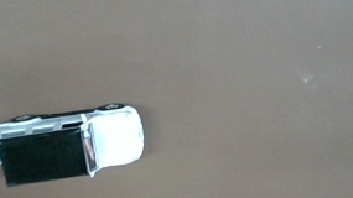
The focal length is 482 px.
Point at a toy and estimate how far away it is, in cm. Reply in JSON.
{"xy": [66, 146], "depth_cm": 39.4}
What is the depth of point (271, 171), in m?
0.468
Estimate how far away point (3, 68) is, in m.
0.413
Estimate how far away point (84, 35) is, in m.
0.408
